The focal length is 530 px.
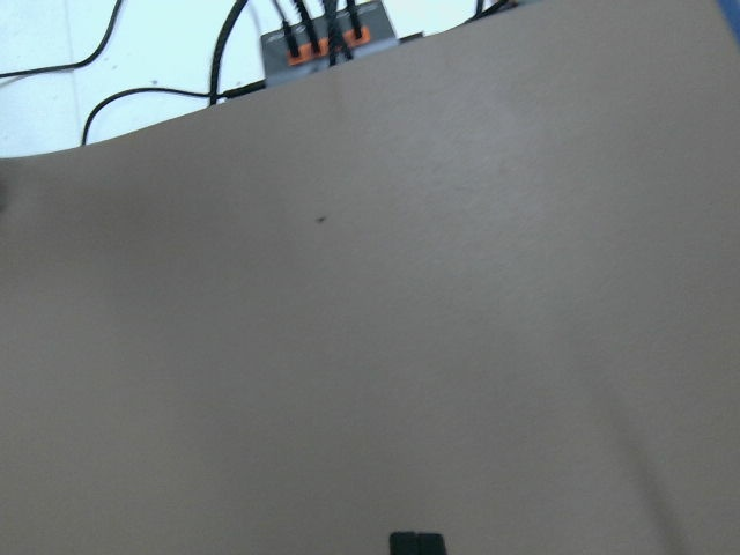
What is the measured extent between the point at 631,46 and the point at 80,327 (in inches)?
12.03

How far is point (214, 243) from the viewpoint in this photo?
0.265 metres

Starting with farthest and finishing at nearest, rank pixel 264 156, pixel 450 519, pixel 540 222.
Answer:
pixel 264 156 > pixel 540 222 > pixel 450 519

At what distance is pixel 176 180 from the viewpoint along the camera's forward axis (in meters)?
0.276

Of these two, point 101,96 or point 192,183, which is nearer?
point 192,183

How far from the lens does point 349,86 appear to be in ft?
0.911

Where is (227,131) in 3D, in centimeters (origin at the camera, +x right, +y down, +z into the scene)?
(-7.6, -7.6, 28.0)

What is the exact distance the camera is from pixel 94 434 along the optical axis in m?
0.249

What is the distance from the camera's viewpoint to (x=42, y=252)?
0.276 meters

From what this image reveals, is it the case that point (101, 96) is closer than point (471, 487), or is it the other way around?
point (471, 487)

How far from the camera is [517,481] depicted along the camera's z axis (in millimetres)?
222

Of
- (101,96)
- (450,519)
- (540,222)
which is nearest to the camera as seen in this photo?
(450,519)

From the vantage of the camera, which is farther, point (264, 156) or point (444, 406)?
point (264, 156)

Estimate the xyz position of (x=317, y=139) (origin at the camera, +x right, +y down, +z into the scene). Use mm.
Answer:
(-28, -70, 272)

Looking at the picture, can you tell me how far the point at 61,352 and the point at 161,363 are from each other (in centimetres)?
5.3

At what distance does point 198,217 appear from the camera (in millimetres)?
270

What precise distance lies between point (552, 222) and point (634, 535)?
0.442ft

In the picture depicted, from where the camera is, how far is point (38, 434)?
252 mm

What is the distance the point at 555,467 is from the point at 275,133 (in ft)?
0.675

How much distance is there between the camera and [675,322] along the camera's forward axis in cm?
23.0

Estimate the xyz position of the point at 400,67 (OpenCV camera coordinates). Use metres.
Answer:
(0.015, -0.108, 0.277)

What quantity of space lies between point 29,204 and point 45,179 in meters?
0.015

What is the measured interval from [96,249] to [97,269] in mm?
11
